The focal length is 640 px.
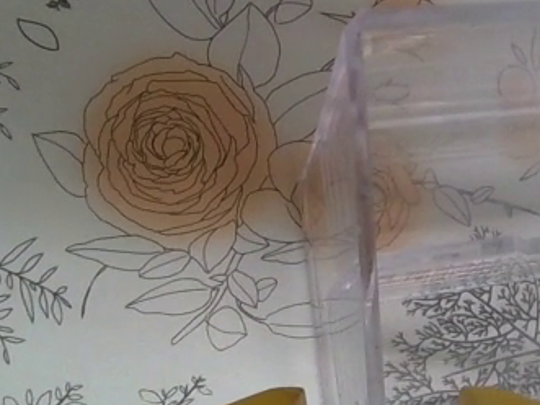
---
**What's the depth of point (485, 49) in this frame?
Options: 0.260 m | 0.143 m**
0.143 m

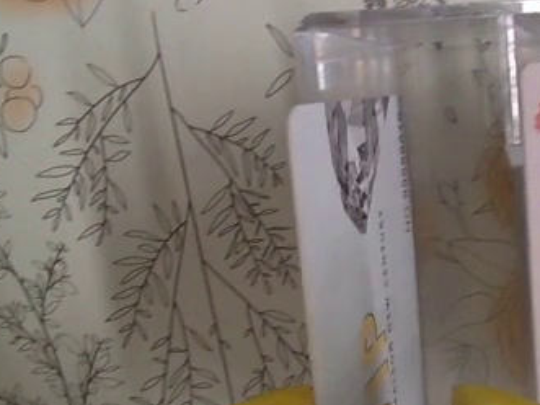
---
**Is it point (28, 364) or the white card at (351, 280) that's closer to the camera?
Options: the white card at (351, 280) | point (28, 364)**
the white card at (351, 280)

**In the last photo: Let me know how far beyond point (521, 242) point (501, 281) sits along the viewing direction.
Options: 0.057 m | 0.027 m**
0.057 m

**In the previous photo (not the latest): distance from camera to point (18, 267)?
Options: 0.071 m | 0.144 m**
0.144 m

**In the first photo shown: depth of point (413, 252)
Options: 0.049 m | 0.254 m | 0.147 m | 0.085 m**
0.147 m

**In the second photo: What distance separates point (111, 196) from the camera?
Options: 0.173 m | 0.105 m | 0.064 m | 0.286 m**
0.173 m

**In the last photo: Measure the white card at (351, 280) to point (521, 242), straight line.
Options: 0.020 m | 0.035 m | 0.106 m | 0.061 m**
0.035 m

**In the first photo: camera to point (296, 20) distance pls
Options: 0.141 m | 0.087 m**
0.141 m

